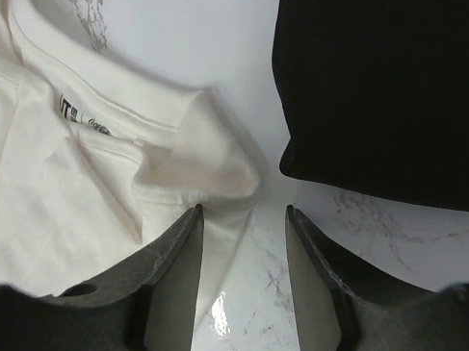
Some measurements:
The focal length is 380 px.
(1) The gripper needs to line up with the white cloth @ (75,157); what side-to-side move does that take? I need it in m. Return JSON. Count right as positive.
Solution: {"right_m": -0.096}
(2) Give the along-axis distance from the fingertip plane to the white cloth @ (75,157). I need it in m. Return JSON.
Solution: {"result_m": 0.061}
